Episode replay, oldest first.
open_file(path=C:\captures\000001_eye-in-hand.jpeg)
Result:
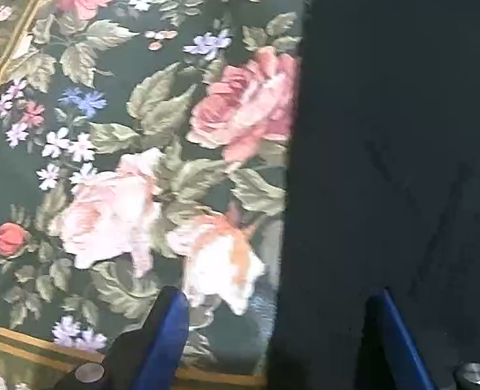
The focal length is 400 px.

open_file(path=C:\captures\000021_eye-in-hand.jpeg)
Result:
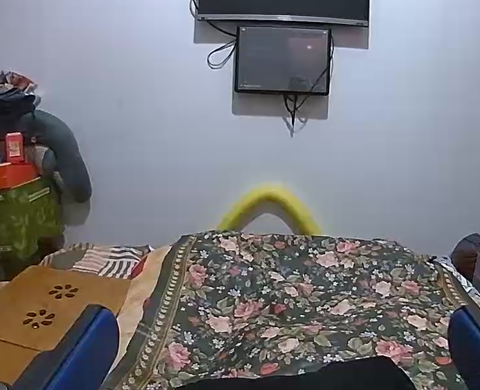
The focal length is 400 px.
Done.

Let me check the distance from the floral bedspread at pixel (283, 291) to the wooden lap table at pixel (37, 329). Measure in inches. 21.5 in.
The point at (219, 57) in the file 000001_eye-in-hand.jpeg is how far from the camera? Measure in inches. 7.5 in.
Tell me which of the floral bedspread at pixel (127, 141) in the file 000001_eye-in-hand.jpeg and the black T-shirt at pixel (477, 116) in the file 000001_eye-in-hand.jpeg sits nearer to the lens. The black T-shirt.
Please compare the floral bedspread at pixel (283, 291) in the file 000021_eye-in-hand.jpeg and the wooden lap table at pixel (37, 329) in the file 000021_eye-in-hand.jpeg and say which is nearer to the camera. The wooden lap table.
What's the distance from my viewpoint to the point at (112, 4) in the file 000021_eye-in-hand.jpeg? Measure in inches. 64.1 in.
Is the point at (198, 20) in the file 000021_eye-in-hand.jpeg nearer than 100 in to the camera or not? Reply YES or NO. YES.
